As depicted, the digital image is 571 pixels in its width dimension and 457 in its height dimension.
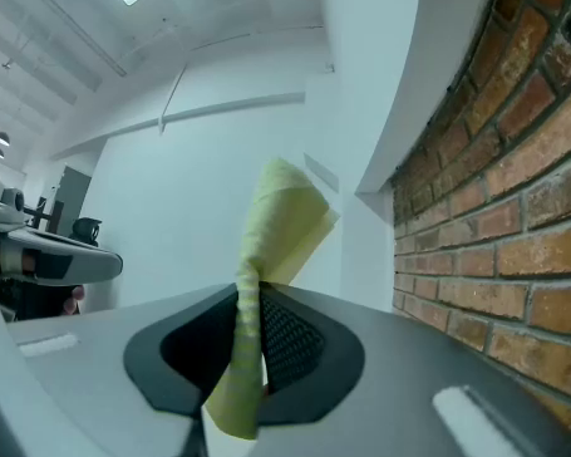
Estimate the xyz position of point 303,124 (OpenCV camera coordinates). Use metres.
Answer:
(0.123, -0.614, 1.032)

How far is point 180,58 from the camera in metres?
1.423

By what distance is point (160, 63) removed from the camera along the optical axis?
1.496 m

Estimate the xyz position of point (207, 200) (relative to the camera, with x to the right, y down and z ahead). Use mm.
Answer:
(-460, -159, 1049)

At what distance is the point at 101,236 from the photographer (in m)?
1.183

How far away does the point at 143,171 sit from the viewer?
1.212 meters

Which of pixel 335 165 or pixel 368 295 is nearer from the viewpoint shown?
pixel 368 295

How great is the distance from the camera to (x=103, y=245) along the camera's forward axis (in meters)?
1.160

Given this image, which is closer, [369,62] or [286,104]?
[369,62]

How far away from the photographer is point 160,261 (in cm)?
103.7

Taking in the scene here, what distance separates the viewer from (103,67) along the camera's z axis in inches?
54.08

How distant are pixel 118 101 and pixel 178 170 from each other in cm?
189.2

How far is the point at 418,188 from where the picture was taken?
51.1 centimetres

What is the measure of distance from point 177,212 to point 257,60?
4.518 ft

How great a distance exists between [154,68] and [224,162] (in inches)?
81.06

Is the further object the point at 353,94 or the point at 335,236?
the point at 335,236

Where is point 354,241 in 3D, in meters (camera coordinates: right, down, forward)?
(0.272, 0.056, 0.752)

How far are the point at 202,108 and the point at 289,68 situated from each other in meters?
0.735

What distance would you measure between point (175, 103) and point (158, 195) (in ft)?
2.852

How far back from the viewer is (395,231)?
2.288 ft

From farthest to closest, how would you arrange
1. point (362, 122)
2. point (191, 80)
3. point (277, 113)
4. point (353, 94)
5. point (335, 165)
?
point (191, 80) > point (277, 113) > point (335, 165) > point (353, 94) > point (362, 122)

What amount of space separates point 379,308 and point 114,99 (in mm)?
3423

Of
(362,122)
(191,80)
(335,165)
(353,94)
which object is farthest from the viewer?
(191,80)
